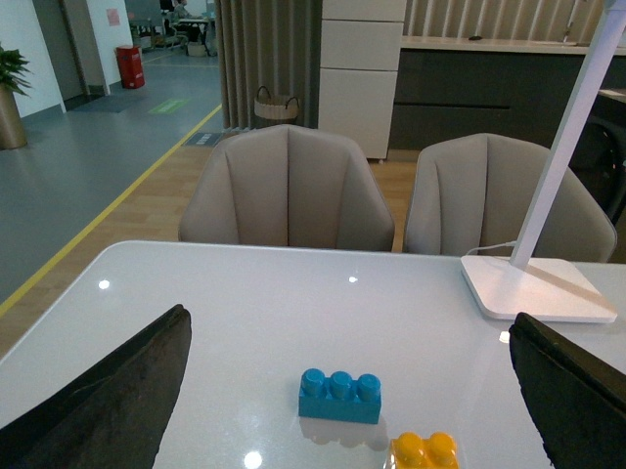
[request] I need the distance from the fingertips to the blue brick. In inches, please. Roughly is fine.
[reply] 15
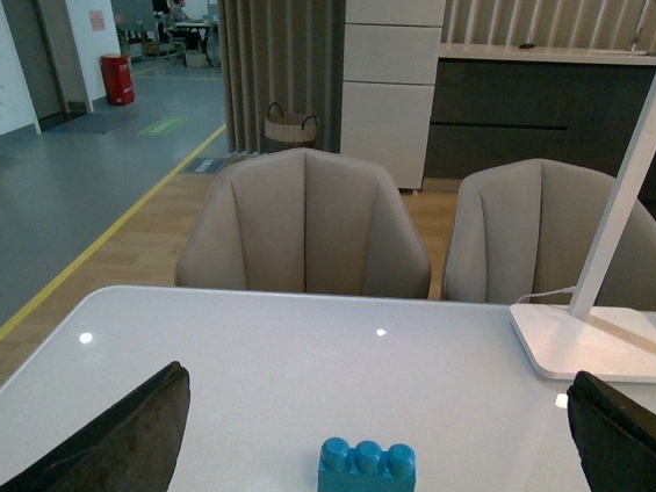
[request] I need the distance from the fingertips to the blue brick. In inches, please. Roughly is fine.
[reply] 15
